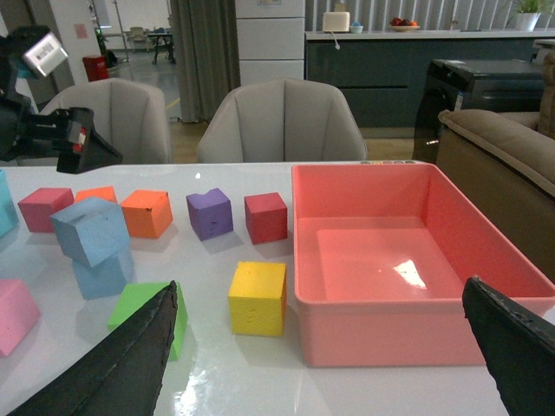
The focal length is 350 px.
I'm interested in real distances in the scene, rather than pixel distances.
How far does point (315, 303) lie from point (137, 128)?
95.2cm

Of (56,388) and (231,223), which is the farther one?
(231,223)

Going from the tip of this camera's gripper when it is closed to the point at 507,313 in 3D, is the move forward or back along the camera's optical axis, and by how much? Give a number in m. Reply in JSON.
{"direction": "back", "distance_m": 0.020}

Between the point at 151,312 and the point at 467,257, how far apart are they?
47.9 centimetres

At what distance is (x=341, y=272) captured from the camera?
1.651ft

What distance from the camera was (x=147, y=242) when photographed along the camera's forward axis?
58.4cm

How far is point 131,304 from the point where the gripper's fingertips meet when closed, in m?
0.321

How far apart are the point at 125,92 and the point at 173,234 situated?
0.694 m

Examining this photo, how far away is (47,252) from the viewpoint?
0.564 metres

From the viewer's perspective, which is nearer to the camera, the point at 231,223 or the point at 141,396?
the point at 141,396

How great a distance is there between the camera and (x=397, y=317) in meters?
0.321

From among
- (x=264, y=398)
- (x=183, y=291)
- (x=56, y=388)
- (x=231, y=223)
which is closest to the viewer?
(x=56, y=388)

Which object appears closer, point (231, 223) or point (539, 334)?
point (539, 334)

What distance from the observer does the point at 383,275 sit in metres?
0.495

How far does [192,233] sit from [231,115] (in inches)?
21.34

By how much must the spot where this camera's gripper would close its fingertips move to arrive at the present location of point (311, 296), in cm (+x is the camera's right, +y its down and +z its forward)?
(3.7, 9.1, 36.3)

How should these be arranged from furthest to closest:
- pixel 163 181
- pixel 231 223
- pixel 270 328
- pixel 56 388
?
pixel 163 181 > pixel 231 223 > pixel 270 328 > pixel 56 388

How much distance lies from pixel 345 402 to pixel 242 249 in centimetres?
28.8

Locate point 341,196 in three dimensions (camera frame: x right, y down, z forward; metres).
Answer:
(0.111, -0.028, 0.613)

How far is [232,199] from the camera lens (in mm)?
711

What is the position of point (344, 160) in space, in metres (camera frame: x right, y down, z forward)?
(0.193, -0.150, 1.010)

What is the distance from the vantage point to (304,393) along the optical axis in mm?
345

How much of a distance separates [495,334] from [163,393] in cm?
35.0

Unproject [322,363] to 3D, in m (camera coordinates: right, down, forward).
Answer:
(0.046, 0.159, 0.362)

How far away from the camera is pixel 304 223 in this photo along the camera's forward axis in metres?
0.619

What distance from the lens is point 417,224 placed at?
0.606 meters

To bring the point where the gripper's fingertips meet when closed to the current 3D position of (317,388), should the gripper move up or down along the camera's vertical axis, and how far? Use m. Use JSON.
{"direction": "down", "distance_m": 0.158}
